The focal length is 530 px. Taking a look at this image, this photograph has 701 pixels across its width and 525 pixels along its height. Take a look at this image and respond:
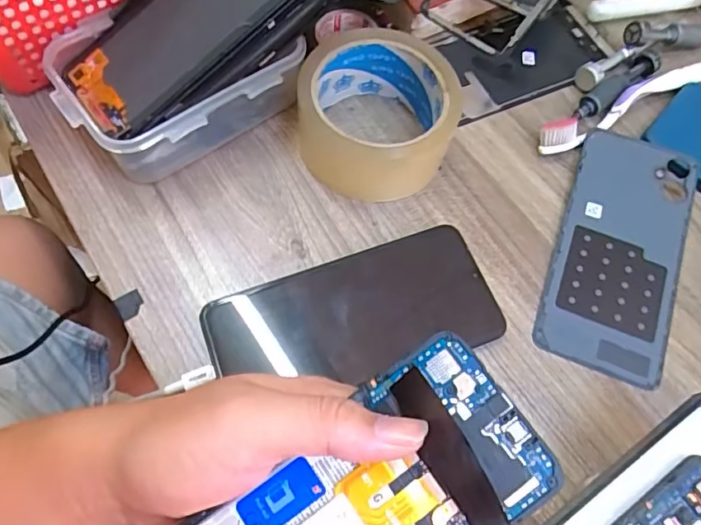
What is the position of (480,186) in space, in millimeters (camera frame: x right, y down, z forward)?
(85, -50, 349)

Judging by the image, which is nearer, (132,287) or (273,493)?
(273,493)

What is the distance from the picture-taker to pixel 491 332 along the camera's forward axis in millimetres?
303

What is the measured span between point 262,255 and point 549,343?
6.93 inches

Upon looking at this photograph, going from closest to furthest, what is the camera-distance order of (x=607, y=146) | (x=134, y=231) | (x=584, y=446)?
1. (x=584, y=446)
2. (x=134, y=231)
3. (x=607, y=146)

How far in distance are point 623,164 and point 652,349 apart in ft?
0.40

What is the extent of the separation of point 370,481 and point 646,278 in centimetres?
22.3

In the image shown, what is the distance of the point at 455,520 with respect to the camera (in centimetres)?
20.2

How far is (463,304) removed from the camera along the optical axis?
30.2 cm

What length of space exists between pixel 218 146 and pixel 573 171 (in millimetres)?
236

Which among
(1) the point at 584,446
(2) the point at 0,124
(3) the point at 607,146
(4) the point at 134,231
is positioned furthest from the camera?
(2) the point at 0,124

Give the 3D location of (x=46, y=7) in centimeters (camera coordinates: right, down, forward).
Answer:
(-17.6, -14.7, 30.2)

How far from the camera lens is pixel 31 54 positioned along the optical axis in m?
0.32

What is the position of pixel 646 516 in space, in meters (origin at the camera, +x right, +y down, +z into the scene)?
(0.126, 0.108, 0.229)

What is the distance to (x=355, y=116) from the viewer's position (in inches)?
14.39

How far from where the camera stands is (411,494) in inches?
8.03

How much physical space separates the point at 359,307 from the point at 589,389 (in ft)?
0.45

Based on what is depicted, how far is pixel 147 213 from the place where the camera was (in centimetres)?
32.3

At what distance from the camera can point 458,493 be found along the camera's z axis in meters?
0.20

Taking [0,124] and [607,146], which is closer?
[607,146]

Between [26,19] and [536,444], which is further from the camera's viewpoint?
[26,19]

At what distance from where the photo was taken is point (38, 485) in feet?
0.80

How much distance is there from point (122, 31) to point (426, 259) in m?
0.23
